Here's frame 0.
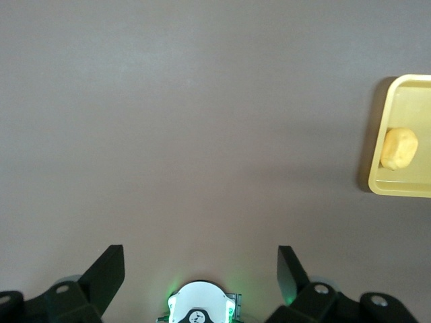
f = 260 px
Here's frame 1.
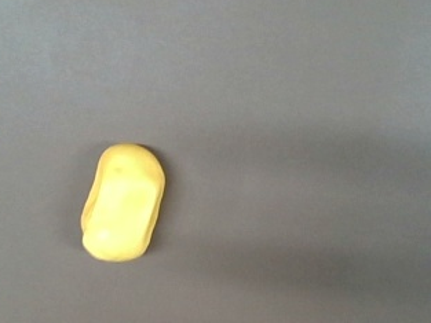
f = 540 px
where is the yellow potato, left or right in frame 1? left
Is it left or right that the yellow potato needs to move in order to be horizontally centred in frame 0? left
